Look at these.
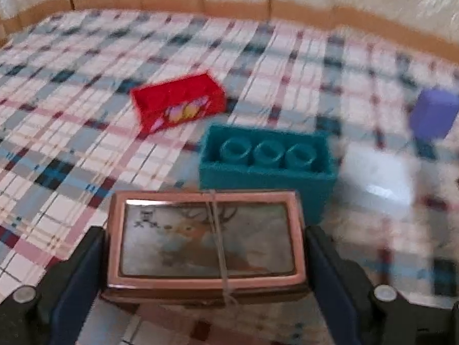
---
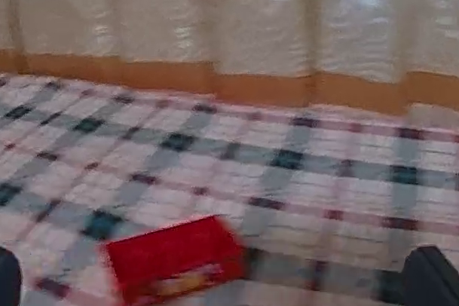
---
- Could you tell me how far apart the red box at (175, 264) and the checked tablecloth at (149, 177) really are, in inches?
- roughly 4.3 in
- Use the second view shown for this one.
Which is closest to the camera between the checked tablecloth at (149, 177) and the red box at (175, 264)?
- the red box
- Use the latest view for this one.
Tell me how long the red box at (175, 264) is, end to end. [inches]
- roughly 2.5 in
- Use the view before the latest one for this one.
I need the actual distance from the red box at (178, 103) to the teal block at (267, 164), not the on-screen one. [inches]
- roughly 3.6 in
